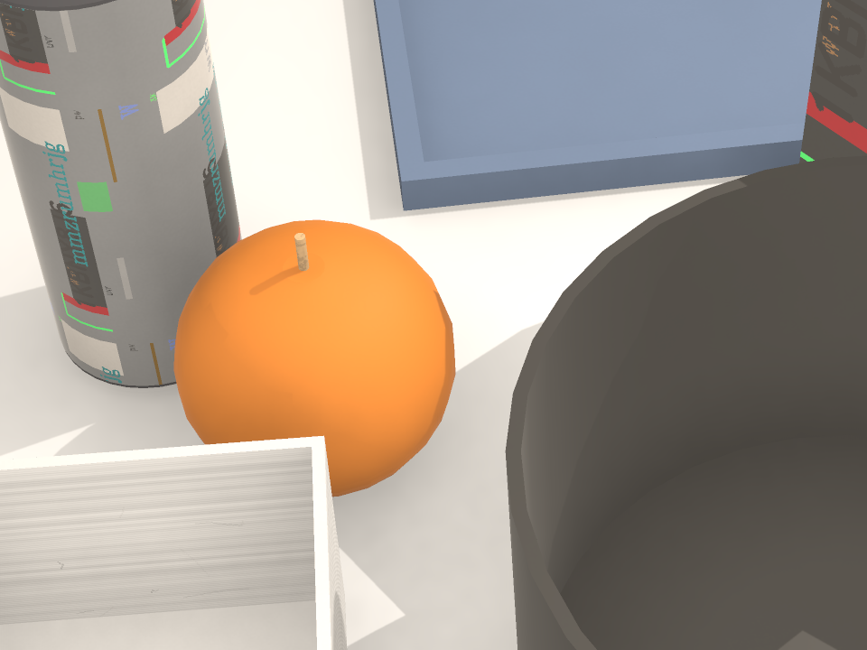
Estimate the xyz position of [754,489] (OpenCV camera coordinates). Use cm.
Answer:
(8.0, 4.1, 46.9)

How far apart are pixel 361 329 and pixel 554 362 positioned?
6.2cm

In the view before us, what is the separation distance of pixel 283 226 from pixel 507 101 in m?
0.14

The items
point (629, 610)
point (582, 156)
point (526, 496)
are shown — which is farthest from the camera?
point (582, 156)

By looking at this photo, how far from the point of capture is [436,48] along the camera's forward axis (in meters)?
0.59

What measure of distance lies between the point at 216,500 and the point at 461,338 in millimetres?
113

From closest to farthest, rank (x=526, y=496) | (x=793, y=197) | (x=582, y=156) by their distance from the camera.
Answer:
(x=526, y=496) → (x=793, y=197) → (x=582, y=156)

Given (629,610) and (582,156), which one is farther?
(582,156)

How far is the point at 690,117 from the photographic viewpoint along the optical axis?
22.29 inches

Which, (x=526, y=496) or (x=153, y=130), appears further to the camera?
(x=153, y=130)

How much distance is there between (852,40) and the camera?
1.496 ft

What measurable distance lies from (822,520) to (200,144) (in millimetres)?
177

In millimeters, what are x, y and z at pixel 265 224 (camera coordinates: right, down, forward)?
(-49, -29, 547)

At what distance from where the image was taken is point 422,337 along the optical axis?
1.462 ft

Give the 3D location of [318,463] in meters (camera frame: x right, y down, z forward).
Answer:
(-0.025, 0.030, 0.407)

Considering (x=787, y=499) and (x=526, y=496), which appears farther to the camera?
(x=787, y=499)

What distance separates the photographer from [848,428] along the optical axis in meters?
0.48

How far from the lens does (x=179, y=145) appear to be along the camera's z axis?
44.8 centimetres

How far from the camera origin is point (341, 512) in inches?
18.67

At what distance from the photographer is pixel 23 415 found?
50.0 centimetres

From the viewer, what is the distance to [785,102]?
1.868ft

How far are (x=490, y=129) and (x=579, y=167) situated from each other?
37 mm
